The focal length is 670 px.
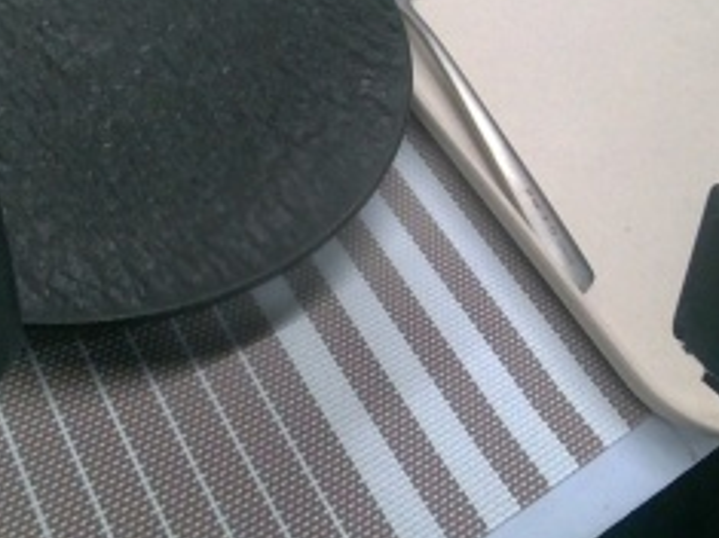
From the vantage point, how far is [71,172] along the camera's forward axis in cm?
18.8

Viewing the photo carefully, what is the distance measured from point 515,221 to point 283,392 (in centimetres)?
9.4

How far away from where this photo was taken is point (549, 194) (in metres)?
0.24

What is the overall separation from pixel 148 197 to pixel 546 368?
12.9cm

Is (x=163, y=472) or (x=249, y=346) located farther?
(x=249, y=346)

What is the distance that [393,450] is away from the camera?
183mm

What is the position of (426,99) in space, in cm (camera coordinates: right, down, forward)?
(2.4, -6.2, 24.5)

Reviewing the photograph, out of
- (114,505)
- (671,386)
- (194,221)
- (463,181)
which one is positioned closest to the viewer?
(114,505)

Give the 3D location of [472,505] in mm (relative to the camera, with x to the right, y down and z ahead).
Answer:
(30, 64, 181)

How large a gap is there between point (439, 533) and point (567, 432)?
50mm

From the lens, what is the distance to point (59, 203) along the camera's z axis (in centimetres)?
18.0

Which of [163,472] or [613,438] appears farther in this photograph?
[613,438]

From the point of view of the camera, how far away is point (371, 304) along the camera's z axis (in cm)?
20.4

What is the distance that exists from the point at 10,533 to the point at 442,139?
0.17 meters

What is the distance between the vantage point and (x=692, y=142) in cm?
26.5

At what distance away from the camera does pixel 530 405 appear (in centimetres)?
19.9

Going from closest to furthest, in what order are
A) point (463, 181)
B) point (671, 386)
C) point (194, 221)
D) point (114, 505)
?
point (114, 505), point (194, 221), point (671, 386), point (463, 181)

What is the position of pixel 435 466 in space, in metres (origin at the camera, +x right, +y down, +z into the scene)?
(0.020, 0.054, 0.184)

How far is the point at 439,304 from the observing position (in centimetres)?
20.9

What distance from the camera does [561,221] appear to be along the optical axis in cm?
22.9

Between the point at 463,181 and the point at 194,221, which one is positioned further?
the point at 463,181

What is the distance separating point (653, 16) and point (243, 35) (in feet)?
0.60

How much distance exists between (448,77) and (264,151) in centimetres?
8.3
